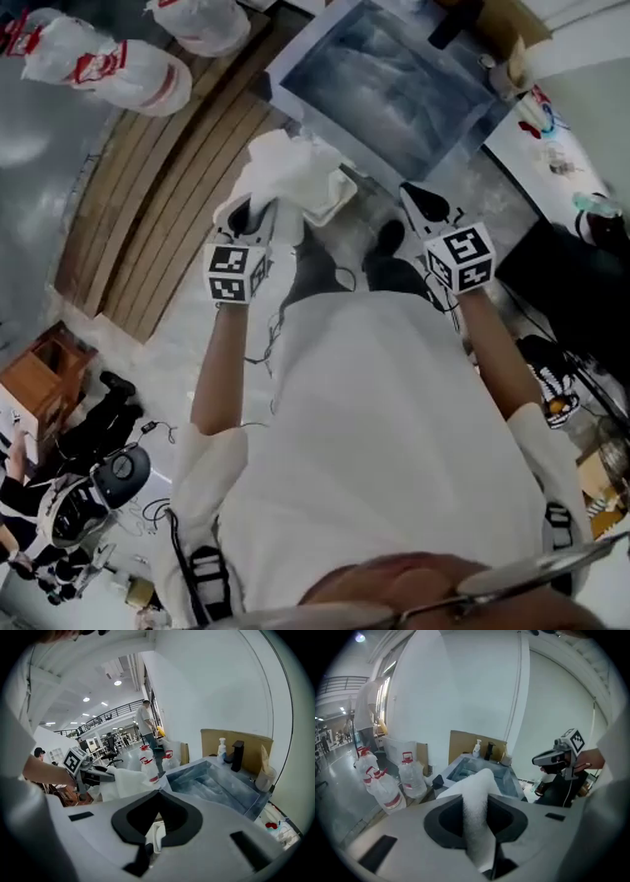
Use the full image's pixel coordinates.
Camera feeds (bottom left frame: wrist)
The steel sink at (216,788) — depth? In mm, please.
401 millimeters.
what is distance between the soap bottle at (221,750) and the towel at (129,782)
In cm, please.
53.6 centimeters.
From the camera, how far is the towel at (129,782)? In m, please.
0.234 meters.
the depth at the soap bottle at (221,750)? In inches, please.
15.2 inches.
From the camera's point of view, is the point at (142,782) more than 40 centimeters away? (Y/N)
N.
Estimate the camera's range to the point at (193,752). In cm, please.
99.6 centimeters.
